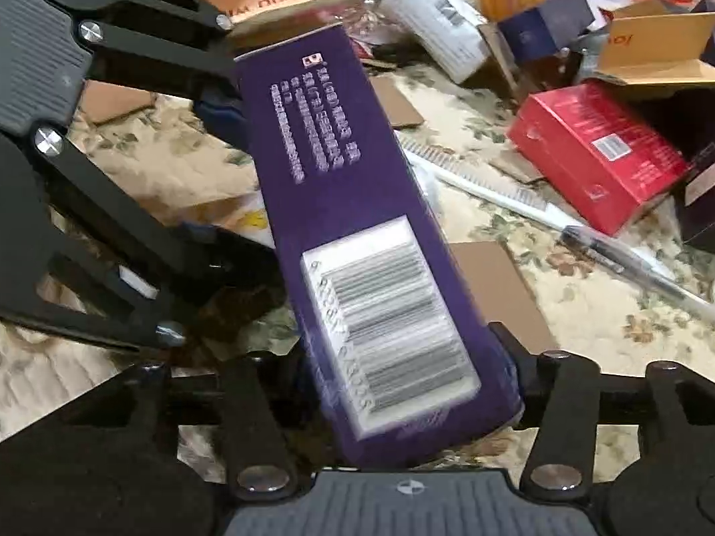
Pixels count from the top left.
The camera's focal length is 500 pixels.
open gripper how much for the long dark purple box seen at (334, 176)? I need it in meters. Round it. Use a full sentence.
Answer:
The long dark purple box seen at (334, 176) is roughly 0.03m across.
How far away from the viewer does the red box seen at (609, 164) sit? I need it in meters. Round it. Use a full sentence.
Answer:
The camera is separated from the red box seen at (609, 164) by 0.25m.
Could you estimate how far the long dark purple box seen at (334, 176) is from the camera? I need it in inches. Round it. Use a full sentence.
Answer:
The depth of the long dark purple box seen at (334, 176) is 4in.
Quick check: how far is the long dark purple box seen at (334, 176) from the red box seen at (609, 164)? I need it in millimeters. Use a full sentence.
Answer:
The real-world distance between the long dark purple box seen at (334, 176) and the red box seen at (609, 164) is approximately 187mm.
